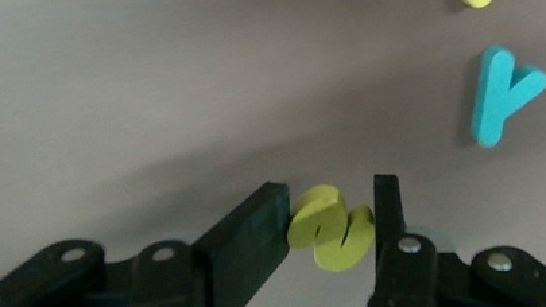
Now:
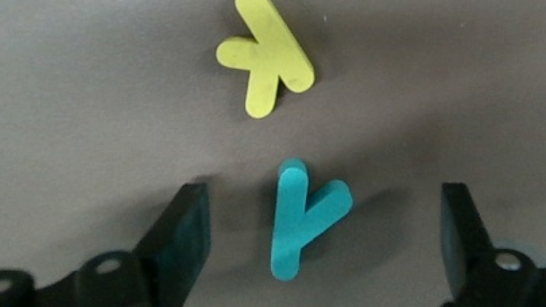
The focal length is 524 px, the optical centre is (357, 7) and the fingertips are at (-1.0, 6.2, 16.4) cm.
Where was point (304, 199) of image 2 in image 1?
[509, 78]
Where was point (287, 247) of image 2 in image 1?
[493, 116]
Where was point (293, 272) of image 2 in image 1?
[495, 140]
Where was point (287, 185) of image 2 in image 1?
[499, 64]
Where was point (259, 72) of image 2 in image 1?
out of view
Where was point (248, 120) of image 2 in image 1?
[465, 10]
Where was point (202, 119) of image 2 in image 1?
[423, 9]
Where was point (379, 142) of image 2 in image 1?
out of view
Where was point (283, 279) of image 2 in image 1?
[487, 145]
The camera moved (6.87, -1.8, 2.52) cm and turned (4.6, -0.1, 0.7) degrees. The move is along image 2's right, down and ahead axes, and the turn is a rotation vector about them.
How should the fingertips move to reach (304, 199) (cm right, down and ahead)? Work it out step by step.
Same point in image 1: (509, 78)
Lens distortion: small
Without the rotation = (509, 78) rotated by (-4.6, 0.1, -0.7) degrees = (513, 120)
Parallax in x = 513 - 304 = 209 px
Pixels from centre = 513 - 357 = 156 px
Depth = (focal length * move right - pixels from centre * move ahead) / parallax = (524 * 6.87 - 156 * 2.52) / 209 = (3599.88 - 393.12) / 209 = 3206.76 / 209 = 15.3 cm
Right of the camera = (x - centre x) * depth / focal length = (304 - 357) * 15.3 / 524 = -1.5 cm
Down from the camera = (y - centre y) * depth / focal length = (199 - 7) * 15.3 / 524 = 5.6 cm
From the fingertips = (right, down, depth) - fingertips = (-1.5, 5.6, 15.3) - (-1.0, 6.2, 16.4) = (-0.5, -0.6, -1.1) cm
Between the fingers? yes
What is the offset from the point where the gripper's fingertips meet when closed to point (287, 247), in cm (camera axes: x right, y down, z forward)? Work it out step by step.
Same point in image 1: (493, 116)
Lens distortion: small
Without the rotation = (493, 116) rotated by (-4.6, 0.1, -0.7) degrees = (498, 159)
Parallax in x = 498 - 287 = 211 px
Pixels from centre = 498 - 357 = 141 px
Depth = (focal length * move right - pixels from centre * move ahead) / parallax = (524 * 6.87 - 141 * 2.52) / 211 = (3599.88 - 355.32) / 211 = 3244.56 / 211 = 15.4 cm
Right of the camera = (x - centre x) * depth / focal length = (287 - 357) * 15.4 / 524 = -2.1 cm
Down from the camera = (y - centre y) * depth / focal length = (247 - 7) * 15.4 / 524 = 7.1 cm
From the fingertips = (right, down, depth) - fingertips = (-2.1, 7.1, 15.4) - (-1.0, 6.2, 16.4) = (-1.1, 0.9, -1.0) cm
Between the fingers? yes
